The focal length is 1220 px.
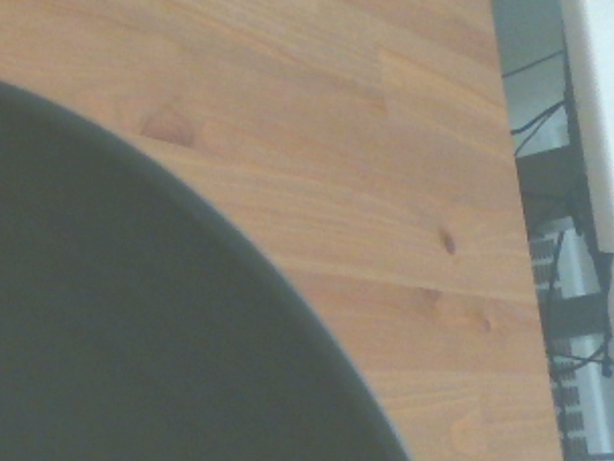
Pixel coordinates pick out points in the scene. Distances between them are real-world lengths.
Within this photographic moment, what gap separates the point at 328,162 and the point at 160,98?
132 mm

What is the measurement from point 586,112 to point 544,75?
32.9cm

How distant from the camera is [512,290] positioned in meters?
0.777

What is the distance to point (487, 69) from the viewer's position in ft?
2.697

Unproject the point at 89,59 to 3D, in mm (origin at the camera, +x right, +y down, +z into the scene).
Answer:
(-84, -66, 470)

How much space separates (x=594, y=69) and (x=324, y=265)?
45.7cm

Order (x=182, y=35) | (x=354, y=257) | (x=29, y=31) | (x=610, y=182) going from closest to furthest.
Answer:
1. (x=29, y=31)
2. (x=182, y=35)
3. (x=354, y=257)
4. (x=610, y=182)

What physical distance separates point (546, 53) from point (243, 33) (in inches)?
30.55

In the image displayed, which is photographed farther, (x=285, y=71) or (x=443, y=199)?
(x=443, y=199)

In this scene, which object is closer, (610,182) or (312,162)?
(312,162)

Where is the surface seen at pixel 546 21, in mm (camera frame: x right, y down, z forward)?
(247, -217, 1294)

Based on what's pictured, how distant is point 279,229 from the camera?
1.842ft

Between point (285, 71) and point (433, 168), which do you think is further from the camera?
point (433, 168)

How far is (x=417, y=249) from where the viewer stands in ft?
2.219

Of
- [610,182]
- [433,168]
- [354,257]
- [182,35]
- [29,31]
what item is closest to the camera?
[29,31]

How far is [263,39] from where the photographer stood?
585 millimetres

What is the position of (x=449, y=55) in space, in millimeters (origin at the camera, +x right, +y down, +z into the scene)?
(88, -109, 771)

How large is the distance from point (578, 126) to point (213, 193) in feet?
1.683

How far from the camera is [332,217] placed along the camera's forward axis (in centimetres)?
60.5

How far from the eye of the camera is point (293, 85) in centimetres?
60.0

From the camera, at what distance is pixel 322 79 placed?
0.625 metres

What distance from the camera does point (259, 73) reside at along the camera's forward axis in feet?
1.887

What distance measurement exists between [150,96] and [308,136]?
0.122 meters
